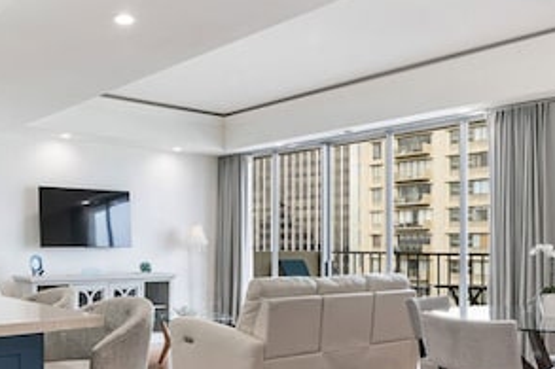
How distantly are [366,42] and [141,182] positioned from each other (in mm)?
3741

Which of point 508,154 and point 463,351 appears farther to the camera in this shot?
point 508,154

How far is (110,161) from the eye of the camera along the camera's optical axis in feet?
25.7

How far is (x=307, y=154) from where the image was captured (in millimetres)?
8468

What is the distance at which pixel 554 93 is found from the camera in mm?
5774

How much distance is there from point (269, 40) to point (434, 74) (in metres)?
1.80

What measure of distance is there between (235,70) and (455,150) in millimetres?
2479

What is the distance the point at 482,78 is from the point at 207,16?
3405mm

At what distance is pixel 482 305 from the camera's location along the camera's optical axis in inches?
273

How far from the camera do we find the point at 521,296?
19.5 feet

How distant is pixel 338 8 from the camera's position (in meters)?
4.76

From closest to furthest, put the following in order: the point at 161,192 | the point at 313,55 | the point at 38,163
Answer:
the point at 313,55 < the point at 38,163 < the point at 161,192

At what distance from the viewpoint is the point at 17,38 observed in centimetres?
366

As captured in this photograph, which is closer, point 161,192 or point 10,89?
point 10,89

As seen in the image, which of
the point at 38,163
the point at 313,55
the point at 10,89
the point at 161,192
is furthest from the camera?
the point at 161,192

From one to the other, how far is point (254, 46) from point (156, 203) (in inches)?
134

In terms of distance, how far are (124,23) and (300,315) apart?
223 cm

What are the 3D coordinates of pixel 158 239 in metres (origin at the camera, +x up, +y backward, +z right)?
(-0.75, -8.29, -1.64)

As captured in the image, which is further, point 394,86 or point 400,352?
point 394,86

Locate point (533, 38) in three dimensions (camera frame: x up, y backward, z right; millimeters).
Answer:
(1189, -5786, 2081)

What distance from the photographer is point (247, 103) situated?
801 cm

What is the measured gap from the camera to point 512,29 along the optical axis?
5.56m

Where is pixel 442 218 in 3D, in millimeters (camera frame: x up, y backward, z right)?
(-399, -7177, 1750)
